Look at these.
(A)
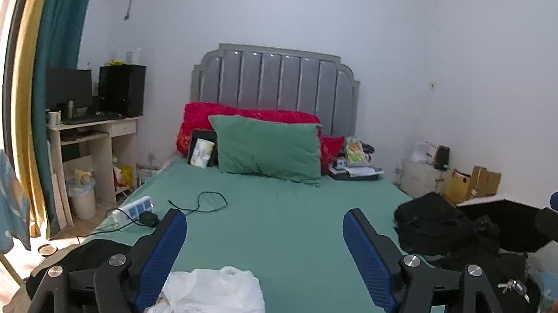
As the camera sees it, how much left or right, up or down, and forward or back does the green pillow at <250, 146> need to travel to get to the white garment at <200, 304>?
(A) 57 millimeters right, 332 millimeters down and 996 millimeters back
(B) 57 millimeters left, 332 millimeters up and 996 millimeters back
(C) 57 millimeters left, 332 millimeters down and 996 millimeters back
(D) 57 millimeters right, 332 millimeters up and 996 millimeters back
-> (C) 57 millimeters left, 332 millimeters down and 996 millimeters back
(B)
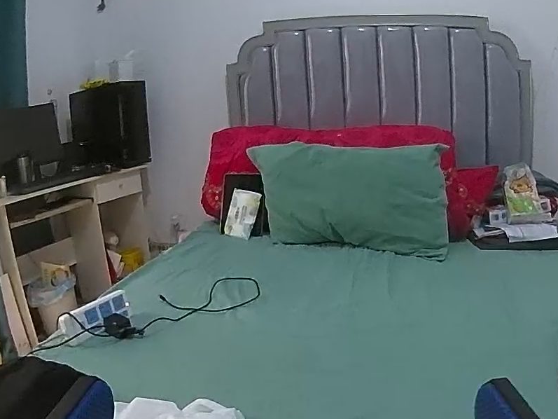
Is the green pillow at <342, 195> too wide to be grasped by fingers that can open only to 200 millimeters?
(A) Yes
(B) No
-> (A) Yes
